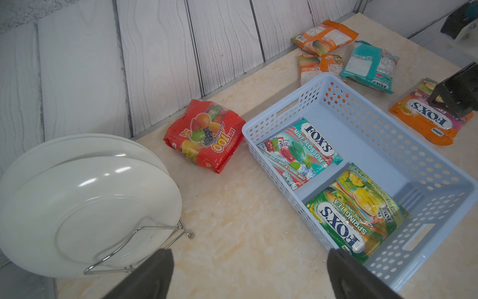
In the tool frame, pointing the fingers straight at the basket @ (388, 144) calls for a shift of 29.8 cm to the right and 4.6 cm down.
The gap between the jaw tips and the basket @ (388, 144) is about 39.6 cm.
